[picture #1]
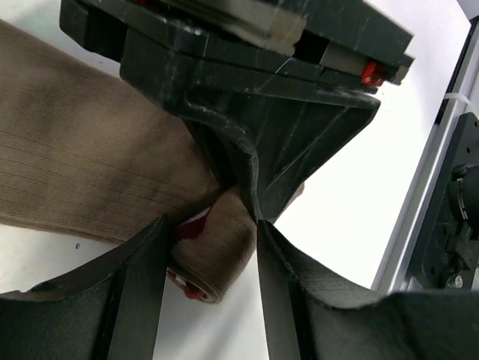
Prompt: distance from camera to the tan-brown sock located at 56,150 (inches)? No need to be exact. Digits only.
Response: 6

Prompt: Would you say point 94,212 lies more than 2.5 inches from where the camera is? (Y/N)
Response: Y.

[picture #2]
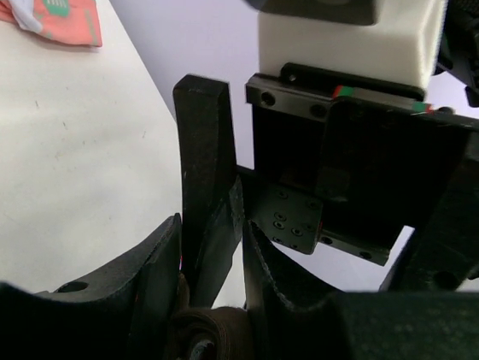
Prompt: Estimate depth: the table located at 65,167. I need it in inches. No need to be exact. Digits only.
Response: 14

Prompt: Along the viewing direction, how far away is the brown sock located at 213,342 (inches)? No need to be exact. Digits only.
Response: 4

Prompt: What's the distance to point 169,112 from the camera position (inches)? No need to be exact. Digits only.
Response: 25

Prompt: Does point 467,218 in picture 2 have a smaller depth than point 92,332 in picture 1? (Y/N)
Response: N.

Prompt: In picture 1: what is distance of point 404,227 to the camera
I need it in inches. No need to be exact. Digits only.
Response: 11

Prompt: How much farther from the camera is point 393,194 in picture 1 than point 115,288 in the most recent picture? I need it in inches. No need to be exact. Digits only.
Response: 8

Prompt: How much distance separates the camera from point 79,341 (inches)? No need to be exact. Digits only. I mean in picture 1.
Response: 2

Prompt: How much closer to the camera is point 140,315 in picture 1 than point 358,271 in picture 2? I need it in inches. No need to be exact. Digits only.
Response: 22

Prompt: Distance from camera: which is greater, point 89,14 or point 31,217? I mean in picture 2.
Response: point 89,14

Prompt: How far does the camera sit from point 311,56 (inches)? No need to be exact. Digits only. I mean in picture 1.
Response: 4

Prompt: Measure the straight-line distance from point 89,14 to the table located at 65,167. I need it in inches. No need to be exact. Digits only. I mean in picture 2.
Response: 10

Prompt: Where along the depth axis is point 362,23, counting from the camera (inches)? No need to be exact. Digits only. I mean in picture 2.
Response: 4

